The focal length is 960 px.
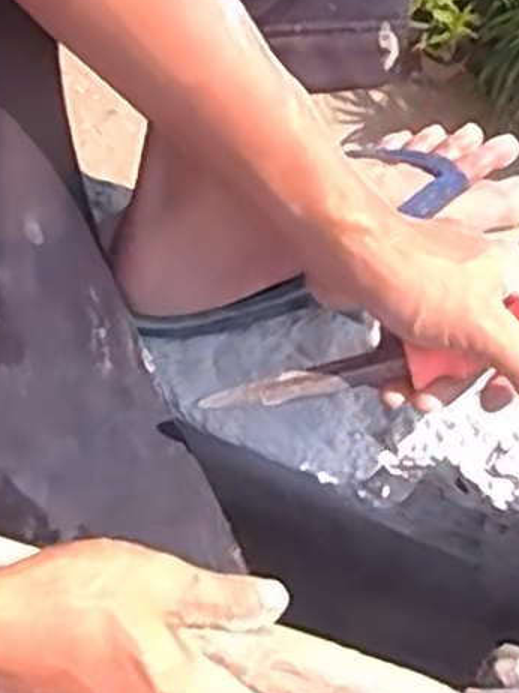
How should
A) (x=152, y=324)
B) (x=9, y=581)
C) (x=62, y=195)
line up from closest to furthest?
1. (x=9, y=581)
2. (x=62, y=195)
3. (x=152, y=324)

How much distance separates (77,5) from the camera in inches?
15.18

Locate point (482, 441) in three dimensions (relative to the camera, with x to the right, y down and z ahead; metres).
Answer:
(0.126, 0.053, 0.543)

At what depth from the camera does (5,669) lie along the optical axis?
1.212 ft

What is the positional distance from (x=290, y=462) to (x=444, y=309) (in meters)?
0.153

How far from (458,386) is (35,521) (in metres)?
0.217

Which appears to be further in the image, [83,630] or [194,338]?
[194,338]

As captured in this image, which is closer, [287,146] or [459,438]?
[287,146]

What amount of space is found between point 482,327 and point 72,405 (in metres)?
0.199

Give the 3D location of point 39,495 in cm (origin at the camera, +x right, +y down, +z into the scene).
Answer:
(-10.7, 7.3, 47.3)

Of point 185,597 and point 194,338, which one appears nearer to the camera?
point 185,597

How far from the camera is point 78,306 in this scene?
0.473 m

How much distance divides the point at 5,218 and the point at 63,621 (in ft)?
0.598

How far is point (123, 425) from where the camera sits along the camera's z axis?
496 millimetres

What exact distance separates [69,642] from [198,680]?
0.056 metres

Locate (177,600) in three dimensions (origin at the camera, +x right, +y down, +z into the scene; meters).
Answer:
(-0.033, 0.103, 0.395)

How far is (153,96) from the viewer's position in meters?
0.415

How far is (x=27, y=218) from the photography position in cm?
44.5

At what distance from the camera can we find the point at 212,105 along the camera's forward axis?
40.6cm

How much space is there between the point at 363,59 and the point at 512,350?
0.527 feet

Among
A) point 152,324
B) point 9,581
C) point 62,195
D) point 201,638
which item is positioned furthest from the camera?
point 152,324

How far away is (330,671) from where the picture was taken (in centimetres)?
42.0

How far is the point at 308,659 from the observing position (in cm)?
42.2
